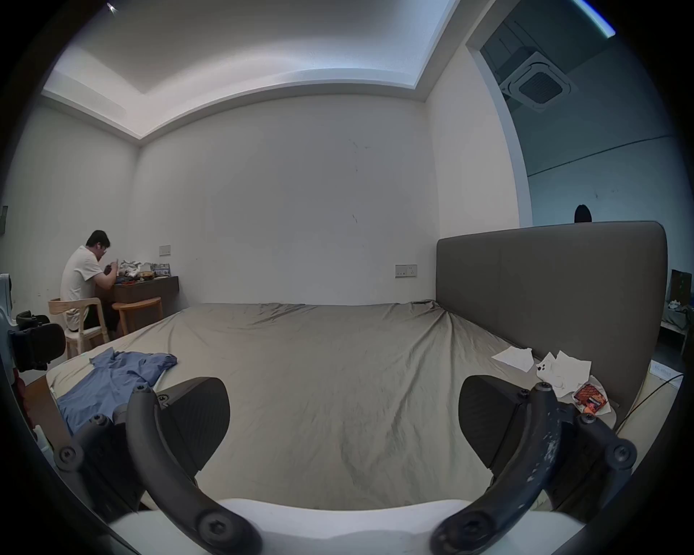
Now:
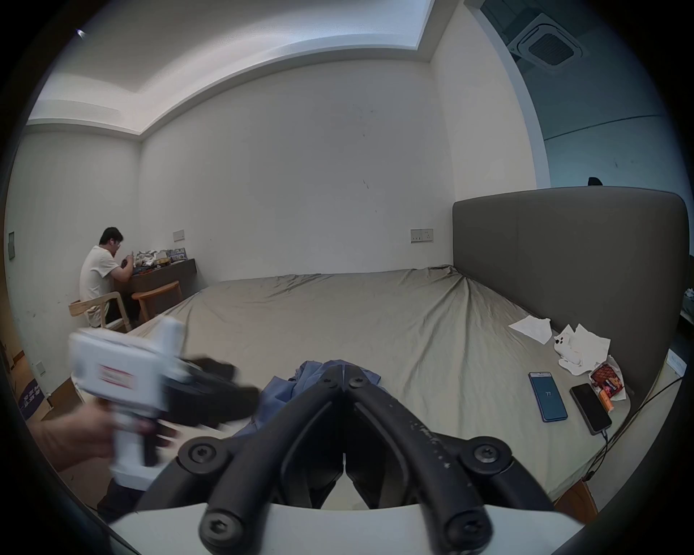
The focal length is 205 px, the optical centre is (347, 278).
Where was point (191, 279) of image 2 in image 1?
[173, 297]
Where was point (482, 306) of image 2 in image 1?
[465, 339]
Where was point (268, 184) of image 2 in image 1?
[260, 210]
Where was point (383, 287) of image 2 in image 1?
[367, 320]
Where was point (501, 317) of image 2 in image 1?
[484, 349]
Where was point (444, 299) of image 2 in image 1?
[428, 333]
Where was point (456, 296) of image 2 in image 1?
[439, 330]
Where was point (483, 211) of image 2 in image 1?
[466, 249]
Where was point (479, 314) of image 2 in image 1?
[462, 347]
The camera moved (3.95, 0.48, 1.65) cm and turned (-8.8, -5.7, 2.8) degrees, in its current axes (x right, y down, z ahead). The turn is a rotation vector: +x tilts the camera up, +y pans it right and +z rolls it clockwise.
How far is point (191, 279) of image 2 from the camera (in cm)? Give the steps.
In image 1: (173, 297)
Lens distortion: too large to triangulate
Depth ≈ 158.8 cm
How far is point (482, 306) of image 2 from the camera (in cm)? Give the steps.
In image 1: (465, 339)
Lens distortion: too large to triangulate
Depth ≈ 76.7 cm
